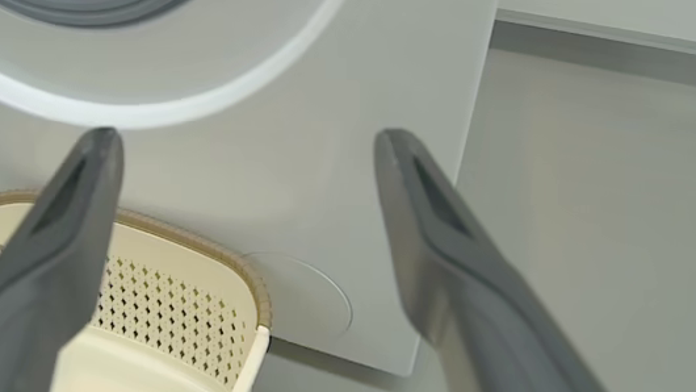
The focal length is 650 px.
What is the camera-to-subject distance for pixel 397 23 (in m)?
0.351

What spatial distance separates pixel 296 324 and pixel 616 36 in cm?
67.7

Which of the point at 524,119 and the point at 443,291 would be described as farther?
the point at 524,119

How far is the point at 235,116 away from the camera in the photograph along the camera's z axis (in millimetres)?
414

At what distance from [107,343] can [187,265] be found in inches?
5.02

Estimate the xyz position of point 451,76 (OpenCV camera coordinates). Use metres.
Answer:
(0.056, -0.066, 0.368)

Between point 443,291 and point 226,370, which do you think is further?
point 226,370

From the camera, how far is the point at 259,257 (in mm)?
504

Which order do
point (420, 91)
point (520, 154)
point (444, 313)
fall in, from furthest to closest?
point (520, 154) > point (420, 91) > point (444, 313)

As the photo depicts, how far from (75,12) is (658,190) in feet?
2.253

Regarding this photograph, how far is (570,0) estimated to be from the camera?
3.089 feet

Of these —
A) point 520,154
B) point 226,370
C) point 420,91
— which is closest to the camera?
point 420,91

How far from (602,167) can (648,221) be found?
0.089m

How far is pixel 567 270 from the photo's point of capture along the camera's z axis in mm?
714

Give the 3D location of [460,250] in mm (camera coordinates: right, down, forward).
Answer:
(14, 6, 88)

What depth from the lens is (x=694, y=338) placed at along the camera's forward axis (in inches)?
26.53

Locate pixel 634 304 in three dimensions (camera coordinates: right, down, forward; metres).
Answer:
(0.265, 0.097, 0.693)

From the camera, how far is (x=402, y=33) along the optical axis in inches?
13.99

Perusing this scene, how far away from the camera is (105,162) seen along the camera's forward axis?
0.293ft

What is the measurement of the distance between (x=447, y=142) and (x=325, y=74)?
0.268 ft

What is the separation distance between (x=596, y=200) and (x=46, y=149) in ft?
1.976

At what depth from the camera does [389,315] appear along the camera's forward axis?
0.515m
